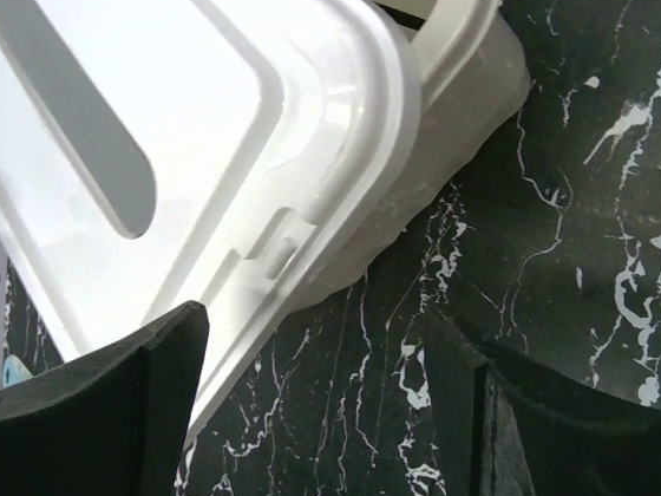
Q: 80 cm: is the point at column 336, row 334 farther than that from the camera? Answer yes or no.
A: no
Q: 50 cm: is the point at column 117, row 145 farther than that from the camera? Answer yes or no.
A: no
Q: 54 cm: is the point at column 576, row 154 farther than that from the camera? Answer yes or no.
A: no
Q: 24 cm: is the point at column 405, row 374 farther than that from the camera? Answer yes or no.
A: yes
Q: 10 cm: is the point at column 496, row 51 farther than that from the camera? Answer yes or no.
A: yes
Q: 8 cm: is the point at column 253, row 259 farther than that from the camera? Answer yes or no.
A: yes
